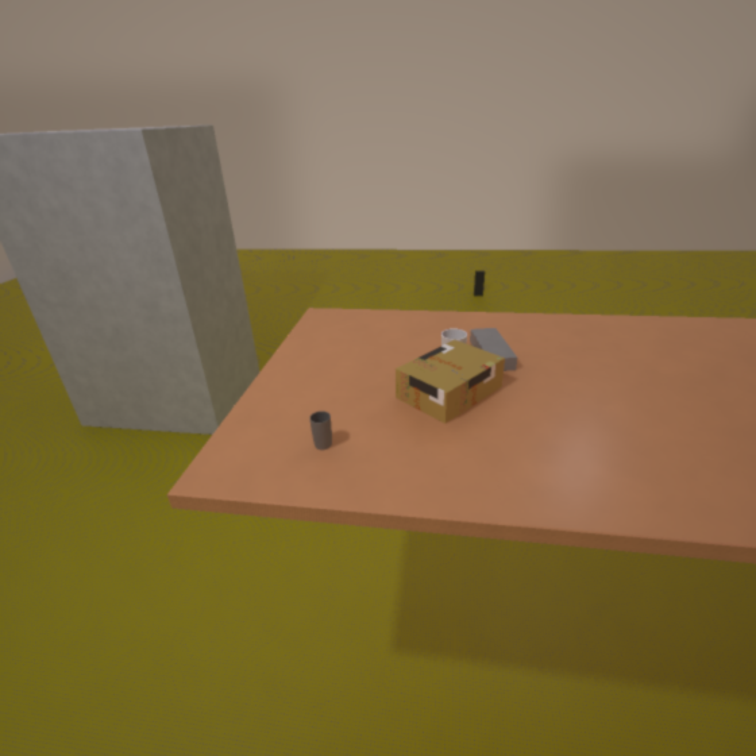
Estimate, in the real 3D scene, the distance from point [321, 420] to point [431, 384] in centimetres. 19
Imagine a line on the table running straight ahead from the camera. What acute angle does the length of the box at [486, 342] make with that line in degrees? 3
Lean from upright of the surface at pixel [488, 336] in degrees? 90
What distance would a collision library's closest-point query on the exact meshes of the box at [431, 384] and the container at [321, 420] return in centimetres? 16
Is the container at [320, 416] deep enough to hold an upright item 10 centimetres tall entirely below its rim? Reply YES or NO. NO
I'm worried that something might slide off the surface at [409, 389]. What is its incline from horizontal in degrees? 90
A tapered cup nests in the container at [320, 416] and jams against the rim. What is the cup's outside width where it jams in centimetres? 3
